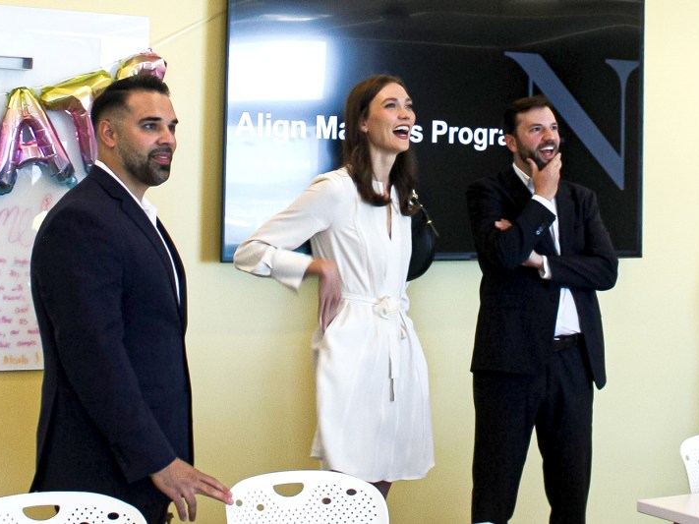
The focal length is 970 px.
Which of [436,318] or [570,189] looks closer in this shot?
[570,189]

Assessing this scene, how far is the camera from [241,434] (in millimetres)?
3800

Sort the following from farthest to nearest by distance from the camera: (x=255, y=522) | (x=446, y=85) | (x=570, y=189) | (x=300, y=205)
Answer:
(x=446, y=85), (x=570, y=189), (x=300, y=205), (x=255, y=522)

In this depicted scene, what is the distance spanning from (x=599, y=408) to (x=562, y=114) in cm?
135

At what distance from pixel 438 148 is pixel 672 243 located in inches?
52.4

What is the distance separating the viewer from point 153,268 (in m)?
2.27

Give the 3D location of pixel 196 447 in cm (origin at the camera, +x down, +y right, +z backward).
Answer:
(72, -59, -374)

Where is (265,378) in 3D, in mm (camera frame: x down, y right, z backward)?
(458, -330, -3832)

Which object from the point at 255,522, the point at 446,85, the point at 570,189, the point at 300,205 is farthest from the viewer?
the point at 446,85

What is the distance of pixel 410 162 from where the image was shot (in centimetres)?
298

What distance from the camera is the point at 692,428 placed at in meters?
4.61

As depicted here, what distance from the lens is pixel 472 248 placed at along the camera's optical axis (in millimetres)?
4063

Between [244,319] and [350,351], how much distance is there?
3.59 feet

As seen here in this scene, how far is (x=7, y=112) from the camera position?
3.35 m

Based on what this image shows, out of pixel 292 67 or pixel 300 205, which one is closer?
pixel 300 205

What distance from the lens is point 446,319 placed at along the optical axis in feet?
13.6

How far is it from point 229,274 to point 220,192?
1.05ft

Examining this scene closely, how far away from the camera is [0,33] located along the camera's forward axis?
338 centimetres

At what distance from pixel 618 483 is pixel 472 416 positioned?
87cm

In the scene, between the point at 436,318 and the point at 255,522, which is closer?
the point at 255,522

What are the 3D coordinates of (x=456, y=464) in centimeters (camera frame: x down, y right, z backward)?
(87, 46, -417)

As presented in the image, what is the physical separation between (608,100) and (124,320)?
280 centimetres

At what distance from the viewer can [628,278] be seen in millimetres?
4472
